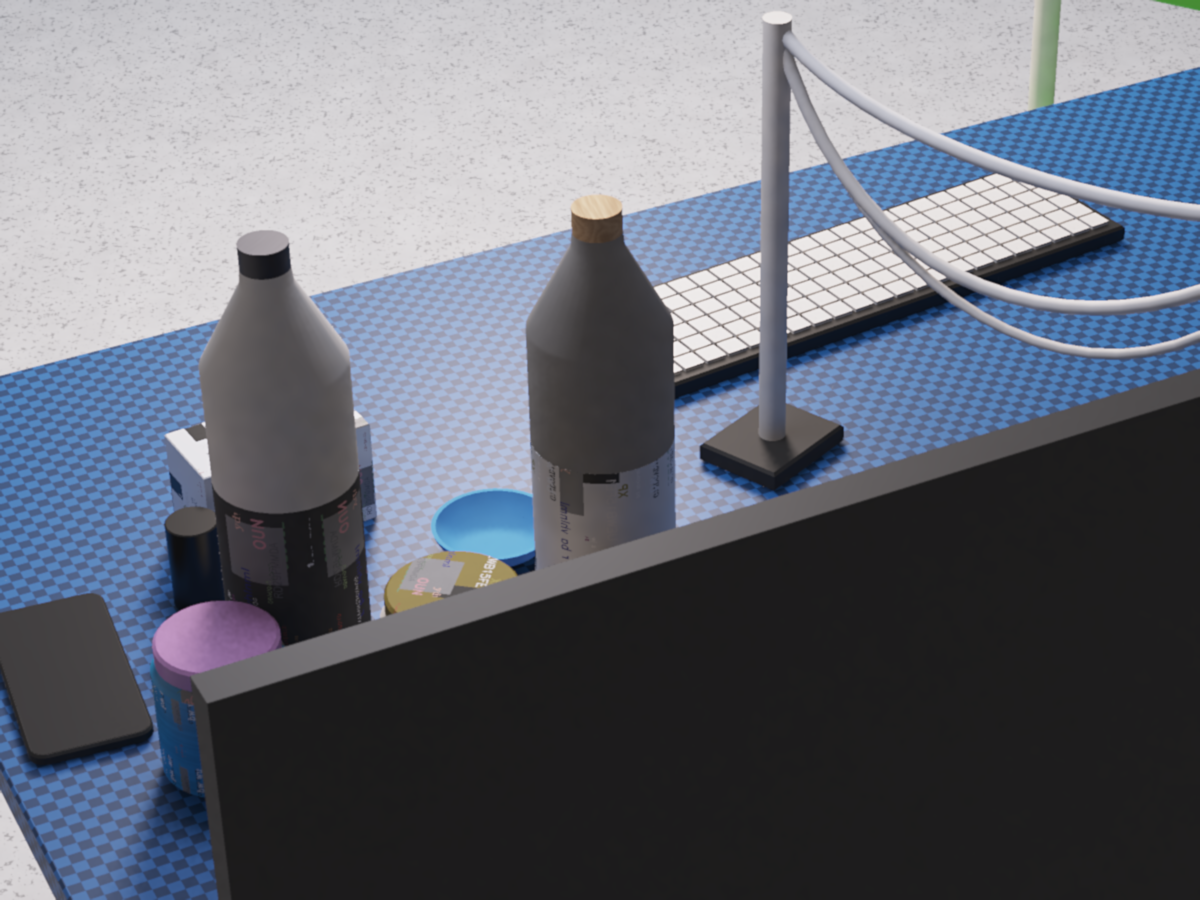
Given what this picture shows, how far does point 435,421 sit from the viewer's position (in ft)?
6.68

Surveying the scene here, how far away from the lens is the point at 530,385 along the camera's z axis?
5.564ft

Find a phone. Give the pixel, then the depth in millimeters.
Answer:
(70, 680), 1777 millimeters

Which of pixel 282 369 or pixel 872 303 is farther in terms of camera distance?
pixel 872 303

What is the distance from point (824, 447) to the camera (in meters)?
1.98

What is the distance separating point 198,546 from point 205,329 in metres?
0.37

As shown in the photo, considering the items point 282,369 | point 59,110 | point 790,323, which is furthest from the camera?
point 59,110

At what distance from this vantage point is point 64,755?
1719mm

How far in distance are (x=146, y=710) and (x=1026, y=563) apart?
0.67m

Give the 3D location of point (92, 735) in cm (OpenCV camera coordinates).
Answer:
(-30.8, 17.3, 173.1)

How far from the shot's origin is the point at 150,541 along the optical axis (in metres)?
1.92

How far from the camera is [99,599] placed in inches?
72.81

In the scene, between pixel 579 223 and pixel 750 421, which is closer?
pixel 579 223

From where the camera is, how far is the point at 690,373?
205.8 centimetres

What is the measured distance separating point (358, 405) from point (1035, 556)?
85.5cm

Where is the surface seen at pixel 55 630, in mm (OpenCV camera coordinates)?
(-348, 115, 1822)

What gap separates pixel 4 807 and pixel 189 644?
1.32m

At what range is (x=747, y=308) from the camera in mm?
2128

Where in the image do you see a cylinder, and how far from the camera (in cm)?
(194, 556), 182.1 cm
